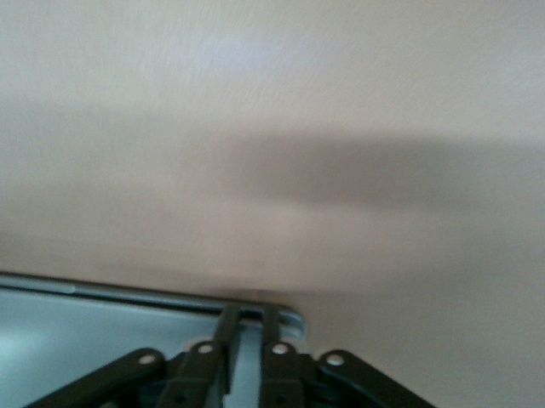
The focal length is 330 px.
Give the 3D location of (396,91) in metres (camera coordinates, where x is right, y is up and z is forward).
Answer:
(0.054, 0.050, 0.144)

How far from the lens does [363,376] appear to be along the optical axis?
101mm

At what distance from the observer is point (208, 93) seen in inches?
5.94

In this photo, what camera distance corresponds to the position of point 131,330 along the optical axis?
0.597 feet

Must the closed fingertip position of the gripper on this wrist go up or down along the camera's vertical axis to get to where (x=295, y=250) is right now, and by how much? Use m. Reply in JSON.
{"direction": "up", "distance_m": 0.037}

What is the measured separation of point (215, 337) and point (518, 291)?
152mm

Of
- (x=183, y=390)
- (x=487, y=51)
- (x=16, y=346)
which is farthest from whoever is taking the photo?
(x=16, y=346)

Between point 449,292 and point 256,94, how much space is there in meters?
0.139

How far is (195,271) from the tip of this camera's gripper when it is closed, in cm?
4.2

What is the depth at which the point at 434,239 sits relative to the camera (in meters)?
0.162

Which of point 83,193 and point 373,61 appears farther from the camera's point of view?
point 83,193

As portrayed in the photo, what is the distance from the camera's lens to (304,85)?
0.147 m

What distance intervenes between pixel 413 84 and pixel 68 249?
194 mm

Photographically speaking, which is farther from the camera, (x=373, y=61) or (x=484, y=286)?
(x=484, y=286)

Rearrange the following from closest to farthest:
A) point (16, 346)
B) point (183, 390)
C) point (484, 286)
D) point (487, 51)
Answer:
1. point (183, 390)
2. point (487, 51)
3. point (484, 286)
4. point (16, 346)

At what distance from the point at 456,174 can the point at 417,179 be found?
0.017 m

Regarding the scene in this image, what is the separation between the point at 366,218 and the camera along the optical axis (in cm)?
16.2

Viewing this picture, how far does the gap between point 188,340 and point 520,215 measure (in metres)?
0.180

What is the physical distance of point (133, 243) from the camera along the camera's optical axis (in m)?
0.176

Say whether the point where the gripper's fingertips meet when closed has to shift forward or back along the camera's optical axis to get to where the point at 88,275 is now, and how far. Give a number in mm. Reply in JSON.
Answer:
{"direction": "forward", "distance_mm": 20}

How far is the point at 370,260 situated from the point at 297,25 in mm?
115

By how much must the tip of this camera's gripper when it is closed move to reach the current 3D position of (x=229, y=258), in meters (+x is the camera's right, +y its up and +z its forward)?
(-0.013, 0.032, 0.010)

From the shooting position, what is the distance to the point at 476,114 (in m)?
0.144

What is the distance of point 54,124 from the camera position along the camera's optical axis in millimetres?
161

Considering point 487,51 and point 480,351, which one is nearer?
point 487,51

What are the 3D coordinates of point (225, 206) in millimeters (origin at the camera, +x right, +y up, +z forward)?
(-25, 0, 166)

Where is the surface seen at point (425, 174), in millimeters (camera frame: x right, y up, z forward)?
(70, 14, 153)
